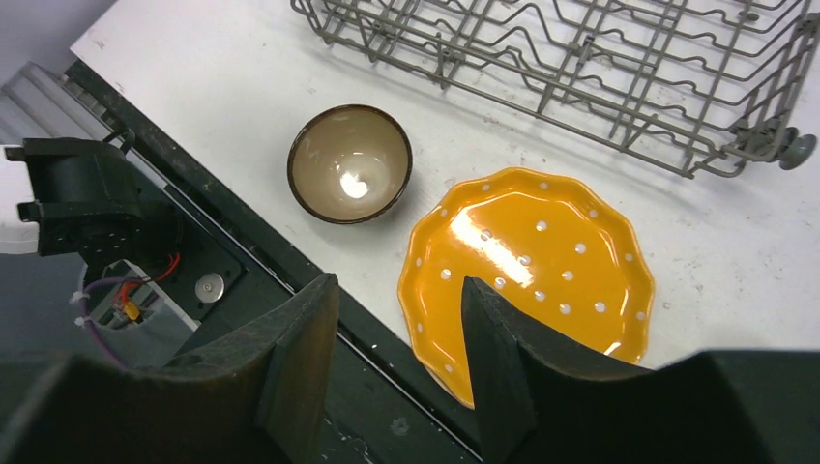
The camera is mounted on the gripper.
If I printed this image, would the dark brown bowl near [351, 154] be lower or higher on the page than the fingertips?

Higher.

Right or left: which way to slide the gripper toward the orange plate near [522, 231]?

right

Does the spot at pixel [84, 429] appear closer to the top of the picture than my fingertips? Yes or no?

No.

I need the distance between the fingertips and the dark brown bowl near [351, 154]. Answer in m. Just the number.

0.292

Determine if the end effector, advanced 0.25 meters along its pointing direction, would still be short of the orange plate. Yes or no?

No.

